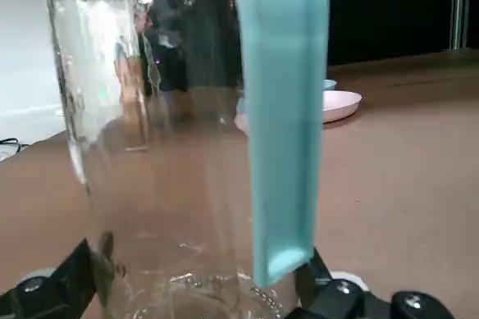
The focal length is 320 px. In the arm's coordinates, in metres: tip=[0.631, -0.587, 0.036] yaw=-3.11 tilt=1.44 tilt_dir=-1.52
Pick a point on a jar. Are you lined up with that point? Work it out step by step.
Jar: at (158, 165)
Where the gripper would land, going straight down: (212, 298)
Error right in the image ≈ -0.003 m
Error up in the image ≈ -0.036 m, ignoring height (the point only appears above the landing spot because of the viewpoint)
Image right, in the arm's axes = (cos(yaw), sin(yaw)) = (cos(-3.11), sin(-3.11)) = (-1.000, -0.032)
Image up, in the arm's axes = (-sin(yaw), cos(yaw)) = (0.032, -1.000)
Move = error right × image right + error up × image up = -0.003 × (-1.000, -0.032) + (-0.036) × (0.032, -1.000) = (0.002, 0.036) m
Target = tip + move = (0.631, -0.587) + (0.002, 0.036) = (0.633, -0.551) m
Length of the move = √(0.002² + 0.036²) = 0.036 m
Lined up (within 0.02 m)? 0.036 ≥ 0.02, so no
